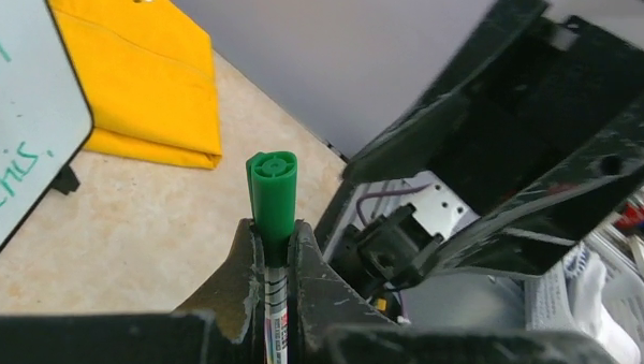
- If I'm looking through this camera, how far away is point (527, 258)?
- 22.0 cm.
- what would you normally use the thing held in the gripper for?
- writing or drawing
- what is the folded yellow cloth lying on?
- the yellow cloth is lying on the pale, mottled tabletop.
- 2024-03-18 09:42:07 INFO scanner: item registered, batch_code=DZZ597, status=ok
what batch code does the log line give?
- DZZ597
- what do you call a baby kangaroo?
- a joey
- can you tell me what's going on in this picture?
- a gripper is holding a marker with a green cap above a pale tabletop, with a folded yellow cloth, part of a whiteboard and some black robot parts around it.
